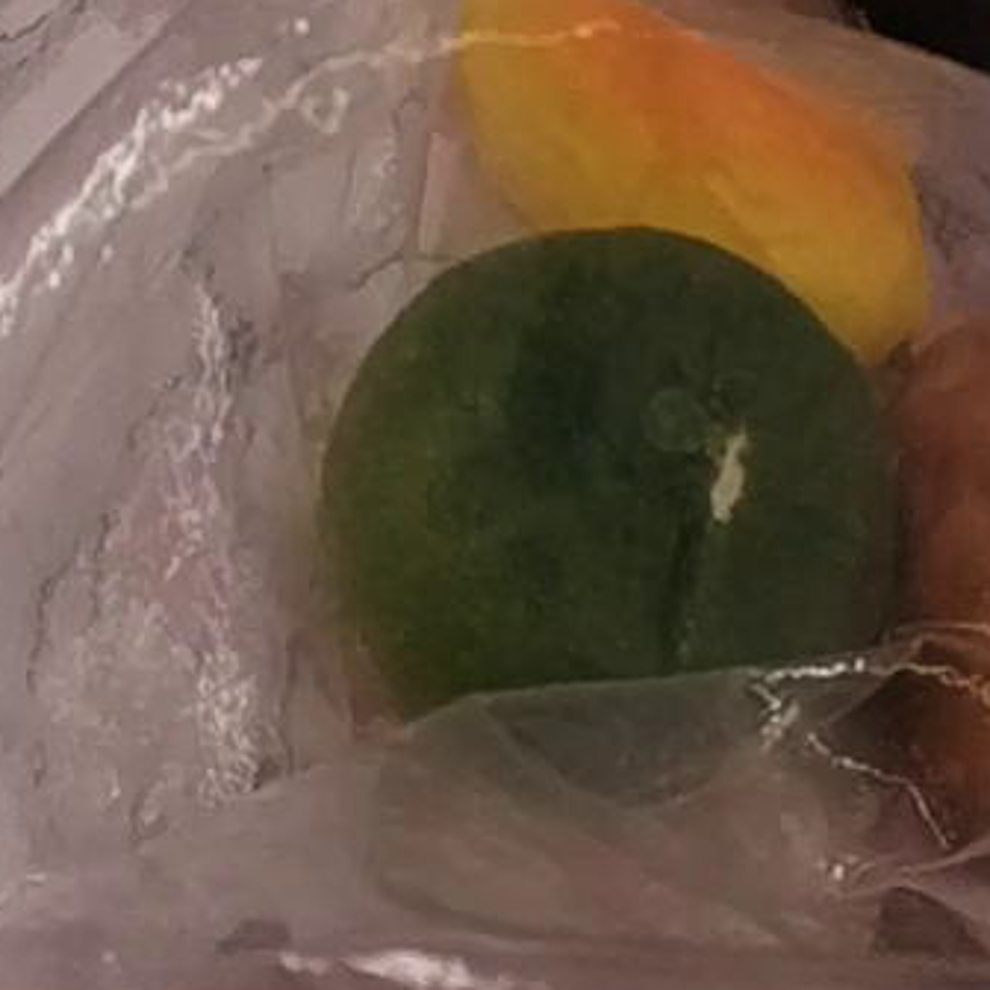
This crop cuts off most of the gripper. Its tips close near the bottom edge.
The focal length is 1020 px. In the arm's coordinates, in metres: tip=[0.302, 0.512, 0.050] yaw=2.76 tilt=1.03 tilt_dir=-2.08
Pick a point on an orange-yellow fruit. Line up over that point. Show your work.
Orange-yellow fruit: at (608, 116)
Going straight down, the gripper lands at: (523, 984)
Error right in the image ≈ 0.004 m
Error up in the image ≈ 0.115 m
Image right, in the arm's axes = (cos(yaw), sin(yaw)) = (cos(2.76), sin(2.76)) = (-0.928, 0.372)
Image up, in the arm's axes = (-sin(yaw), cos(yaw)) = (-0.372, -0.928)
Move = error right × image right + error up × image up = 0.004 × (-0.928, 0.372) + 0.115 × (-0.372, -0.928) = (-0.046, -0.105) m
Target = tip + move = (0.302, 0.512) + (-0.046, -0.105) = (0.256, 0.407) m
Distance to move = √((-0.046)² + (-0.105)²) = 0.115 m
Already lined up (within 0.02 m)? 0.115 ≥ 0.02, so no
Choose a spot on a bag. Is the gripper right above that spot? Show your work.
Bag: at (39, 785)
Going straight down, the gripper lands at: (523, 984)
Error right in the image ≈ -0.069 m
Error up in the image ≈ 0.023 m
Image right, in the arm's axes = (cos(yaw), sin(yaw)) = (cos(2.76), sin(2.76)) = (-0.928, 0.372)
Image up, in the arm's axes = (-sin(yaw), cos(yaw)) = (-0.372, -0.928)
Move = error right × image right + error up × image up = -0.069 × (-0.928, 0.372) + 0.023 × (-0.372, -0.928) = (0.055, -0.047) m
Target = tip + move = (0.302, 0.512) + (0.055, -0.047) = (0.357, 0.465) m
Distance to move = √(0.055² + (-0.047)²) = 0.072 m
Lined up (within 0.02 m)? 0.072 ≥ 0.02, so no
